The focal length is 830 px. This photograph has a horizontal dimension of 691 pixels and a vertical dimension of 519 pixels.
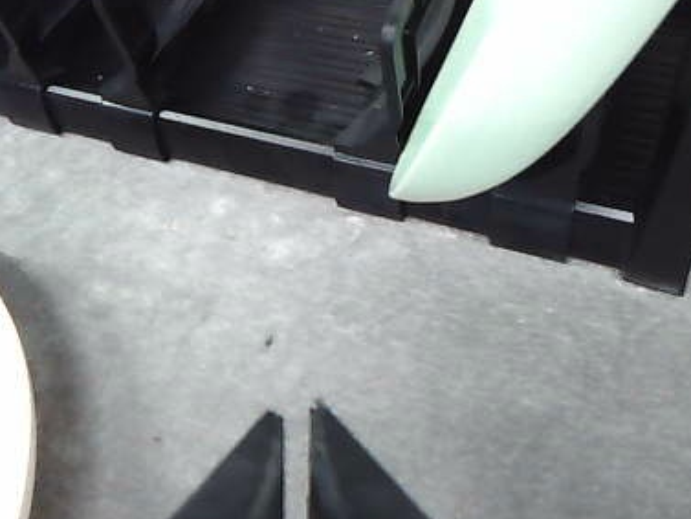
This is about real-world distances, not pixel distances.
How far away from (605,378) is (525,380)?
0.069ft

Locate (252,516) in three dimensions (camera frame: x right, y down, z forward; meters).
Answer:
(-0.010, 0.028, 0.092)

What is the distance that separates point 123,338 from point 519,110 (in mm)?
160

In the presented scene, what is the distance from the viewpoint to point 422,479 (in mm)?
225

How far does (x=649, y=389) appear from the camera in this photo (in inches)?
8.92

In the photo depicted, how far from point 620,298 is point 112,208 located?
17.2 cm

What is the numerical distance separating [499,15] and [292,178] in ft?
0.47

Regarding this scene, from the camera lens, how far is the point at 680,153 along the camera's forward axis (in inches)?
7.54

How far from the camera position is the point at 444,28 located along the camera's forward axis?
9.96 inches

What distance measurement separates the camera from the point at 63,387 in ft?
0.85

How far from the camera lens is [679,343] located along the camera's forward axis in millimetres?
232

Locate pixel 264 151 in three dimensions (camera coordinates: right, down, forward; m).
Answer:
(-0.026, -0.036, 0.269)

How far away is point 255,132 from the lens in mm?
267

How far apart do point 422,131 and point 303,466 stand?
0.11 meters

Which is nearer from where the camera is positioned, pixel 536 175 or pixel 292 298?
pixel 536 175

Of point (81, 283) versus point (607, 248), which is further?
point (81, 283)

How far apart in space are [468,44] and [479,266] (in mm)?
114

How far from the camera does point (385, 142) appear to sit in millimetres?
254

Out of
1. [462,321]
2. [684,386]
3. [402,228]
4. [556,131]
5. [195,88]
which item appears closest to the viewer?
[556,131]

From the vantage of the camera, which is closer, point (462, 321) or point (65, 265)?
point (462, 321)

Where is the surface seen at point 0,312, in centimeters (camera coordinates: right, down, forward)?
(-10.6, 1.6, 25.0)

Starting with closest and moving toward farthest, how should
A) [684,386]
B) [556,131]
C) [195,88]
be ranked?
[556,131], [684,386], [195,88]

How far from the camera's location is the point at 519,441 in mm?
226
